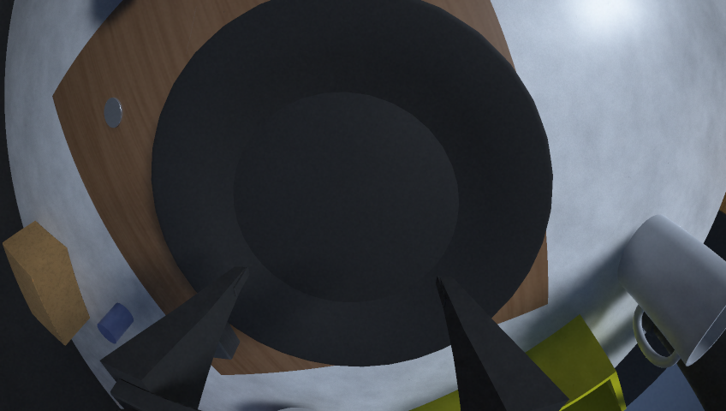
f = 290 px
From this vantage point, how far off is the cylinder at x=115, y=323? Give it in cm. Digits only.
21.3
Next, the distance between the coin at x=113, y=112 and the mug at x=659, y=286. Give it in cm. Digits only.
42.5
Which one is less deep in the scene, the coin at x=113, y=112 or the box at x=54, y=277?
coin
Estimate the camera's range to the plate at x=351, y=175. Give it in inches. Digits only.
6.2
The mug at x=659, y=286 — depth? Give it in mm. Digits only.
127
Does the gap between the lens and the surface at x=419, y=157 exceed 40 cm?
No.
